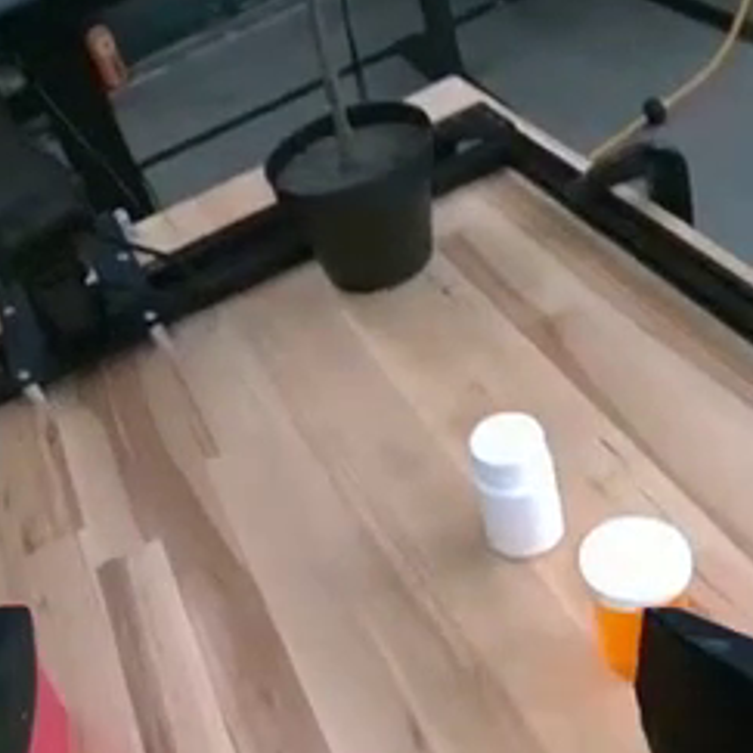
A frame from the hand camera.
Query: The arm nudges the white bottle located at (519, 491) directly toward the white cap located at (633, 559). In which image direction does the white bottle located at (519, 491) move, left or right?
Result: Right.
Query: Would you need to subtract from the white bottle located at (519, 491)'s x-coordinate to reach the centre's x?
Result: Yes.
